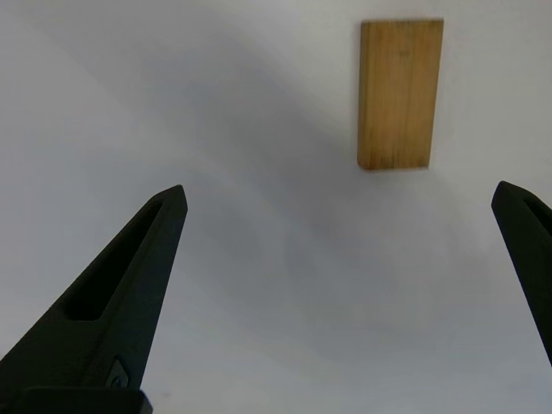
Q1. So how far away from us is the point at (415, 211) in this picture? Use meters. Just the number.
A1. 0.233

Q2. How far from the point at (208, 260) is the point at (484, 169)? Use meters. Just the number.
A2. 0.172

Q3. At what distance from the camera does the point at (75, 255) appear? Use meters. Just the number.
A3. 0.235

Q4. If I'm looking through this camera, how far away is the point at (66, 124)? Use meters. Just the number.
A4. 0.210

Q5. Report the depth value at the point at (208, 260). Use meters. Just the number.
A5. 0.240

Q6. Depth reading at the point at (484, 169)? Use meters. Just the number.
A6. 0.226

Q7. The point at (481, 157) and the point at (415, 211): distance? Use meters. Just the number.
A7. 0.048

